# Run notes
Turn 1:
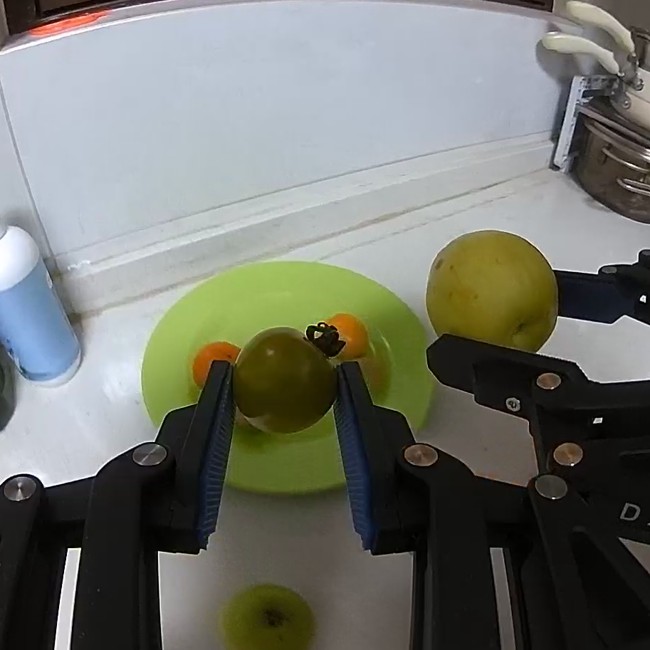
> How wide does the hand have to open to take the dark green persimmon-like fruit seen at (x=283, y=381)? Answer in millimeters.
Around 27 mm
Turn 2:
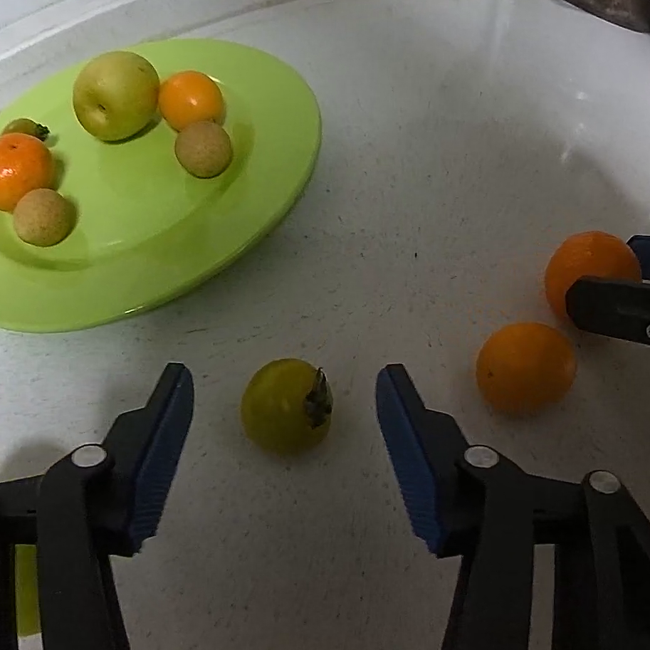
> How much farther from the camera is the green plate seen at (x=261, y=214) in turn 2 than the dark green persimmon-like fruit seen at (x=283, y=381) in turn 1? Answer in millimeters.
64 mm
